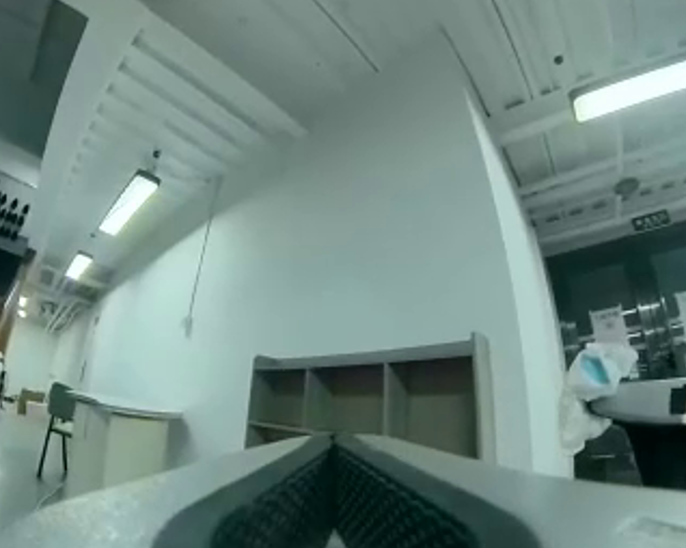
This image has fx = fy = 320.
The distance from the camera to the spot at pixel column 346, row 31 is 148 cm.
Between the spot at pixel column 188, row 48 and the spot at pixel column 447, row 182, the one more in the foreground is the spot at pixel column 447, row 182.
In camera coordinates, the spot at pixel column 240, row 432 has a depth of 136 cm.
